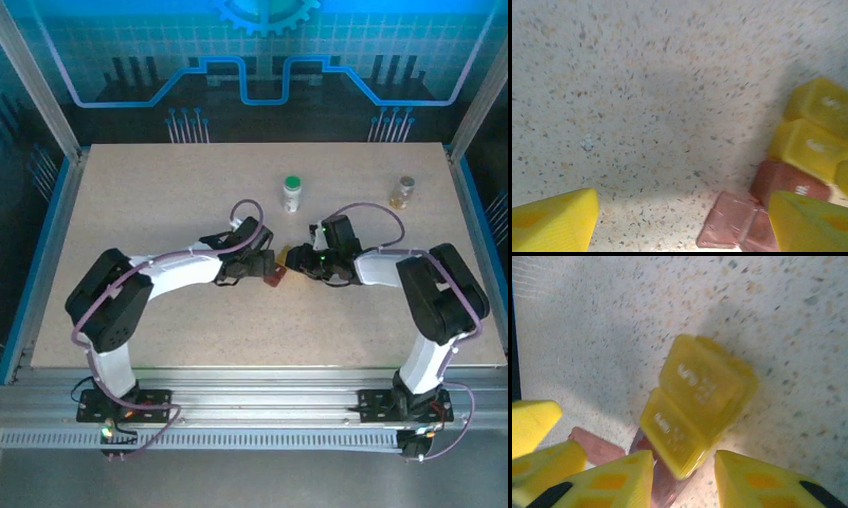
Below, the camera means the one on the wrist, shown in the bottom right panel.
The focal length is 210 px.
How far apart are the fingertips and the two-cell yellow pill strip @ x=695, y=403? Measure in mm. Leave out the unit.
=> 28
